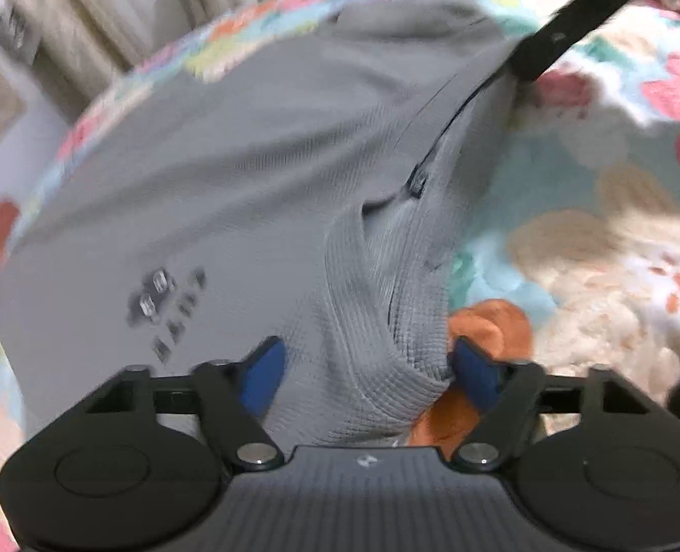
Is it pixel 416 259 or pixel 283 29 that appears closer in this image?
pixel 416 259

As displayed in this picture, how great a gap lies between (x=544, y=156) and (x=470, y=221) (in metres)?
0.065

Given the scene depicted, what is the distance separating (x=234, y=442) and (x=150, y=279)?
0.197 meters

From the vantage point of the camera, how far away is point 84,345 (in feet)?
0.735

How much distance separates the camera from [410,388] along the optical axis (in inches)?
5.34

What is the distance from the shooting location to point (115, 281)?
0.248m

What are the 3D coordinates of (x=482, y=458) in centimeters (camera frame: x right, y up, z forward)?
(2.6, -3.4, 6.1)

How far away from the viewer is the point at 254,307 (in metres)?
0.187

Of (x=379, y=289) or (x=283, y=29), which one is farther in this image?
(x=283, y=29)

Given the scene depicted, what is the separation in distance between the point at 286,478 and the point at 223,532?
1.6 centimetres

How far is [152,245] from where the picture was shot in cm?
25.1

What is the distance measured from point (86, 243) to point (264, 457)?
332 millimetres

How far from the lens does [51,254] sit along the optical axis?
32.7 centimetres

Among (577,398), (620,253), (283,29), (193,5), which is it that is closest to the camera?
(577,398)

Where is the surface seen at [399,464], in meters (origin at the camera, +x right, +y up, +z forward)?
(0.010, -0.034, 0.061)

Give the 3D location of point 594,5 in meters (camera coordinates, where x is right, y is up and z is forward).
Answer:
(0.122, 0.132, 0.117)

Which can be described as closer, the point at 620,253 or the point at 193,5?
the point at 620,253

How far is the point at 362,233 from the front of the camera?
7.13 inches

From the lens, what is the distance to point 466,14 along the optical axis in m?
0.279

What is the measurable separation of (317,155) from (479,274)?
0.128 meters

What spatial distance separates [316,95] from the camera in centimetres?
29.0

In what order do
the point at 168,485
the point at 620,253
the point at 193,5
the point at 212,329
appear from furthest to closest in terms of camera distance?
the point at 193,5 → the point at 212,329 → the point at 620,253 → the point at 168,485

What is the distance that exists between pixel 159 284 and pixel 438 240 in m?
0.171
